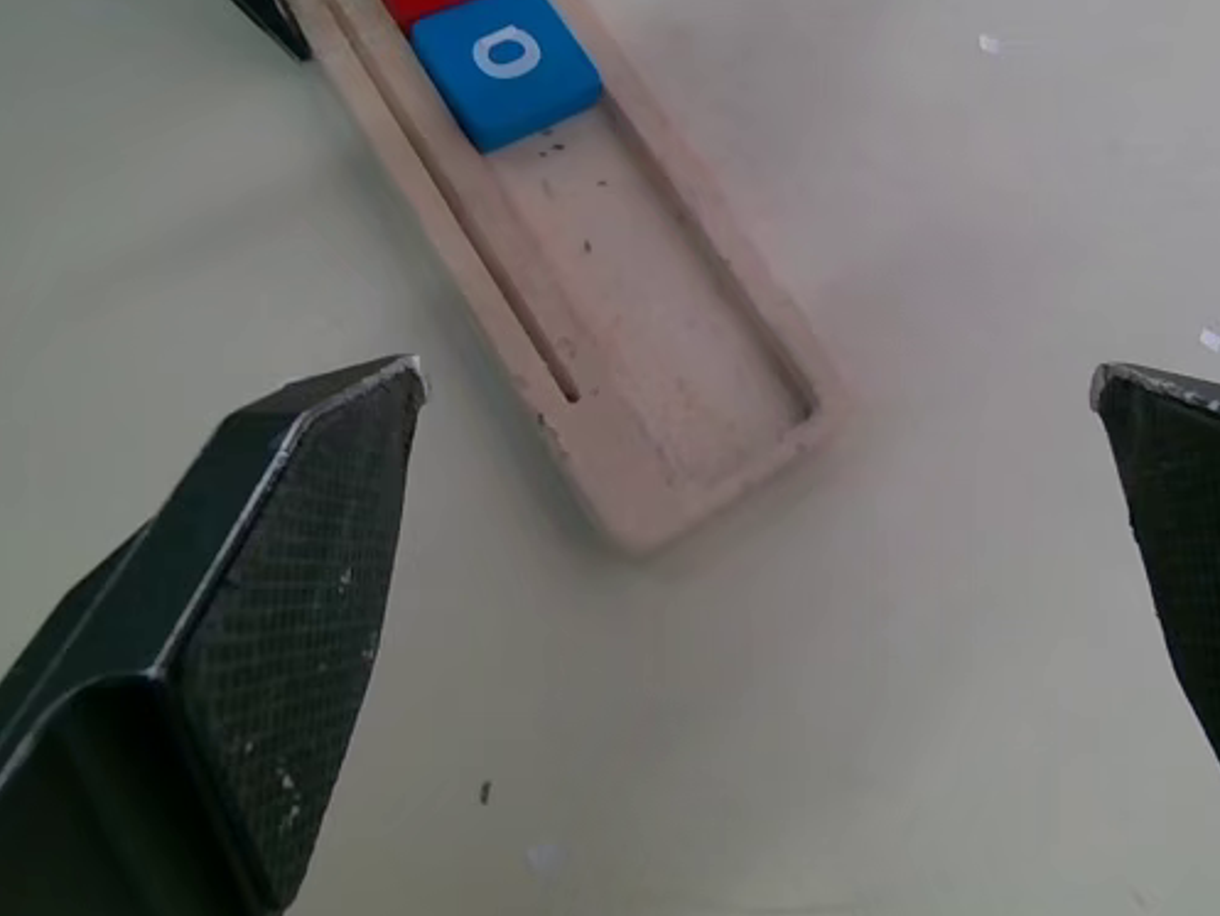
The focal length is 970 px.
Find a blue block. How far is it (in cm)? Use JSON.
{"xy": [506, 62], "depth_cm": 20.5}
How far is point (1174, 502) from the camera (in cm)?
8.6
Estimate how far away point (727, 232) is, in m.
0.206
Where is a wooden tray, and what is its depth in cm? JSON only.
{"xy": [676, 376], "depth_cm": 19.2}
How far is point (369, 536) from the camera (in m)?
0.085
